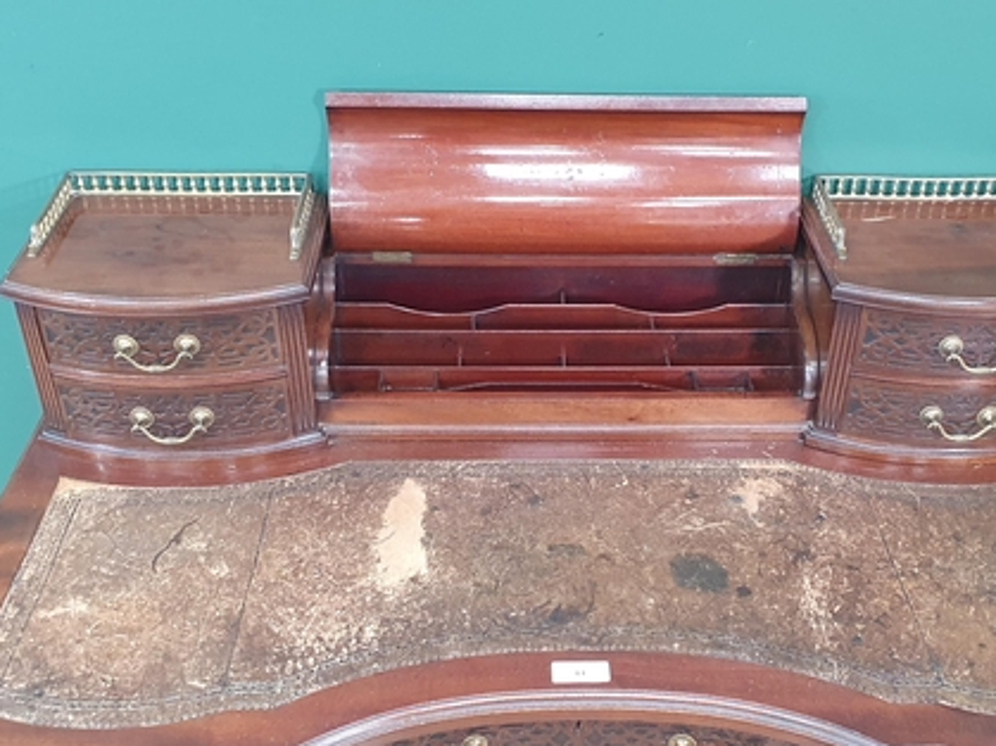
How far off is the curved mahogany lid located at column 564, row 174 from whoever took this picture?
(a) 11.9 ft
(b) 3.3 ft
(c) 6.3 ft
(c)
I'm checking: the point at column 279, row 637 further than 8.7 ft from the camera?
(a) No
(b) Yes
(a)
Taking depth into account, what's the distance between the curved mahogany lid located at column 564, row 174 and the point at column 10, row 205?
(a) 2.0 ft
(b) 1.0 ft
(a)
Camera distance of the point at column 552, row 740?
(a) 10.6 ft
(b) 1.5 ft
(c) 2.9 ft
(d) 5.5 ft
(d)
Distance from camera to the point at column 10, row 205: does it exceed 12 ft?
(a) Yes
(b) No
(b)
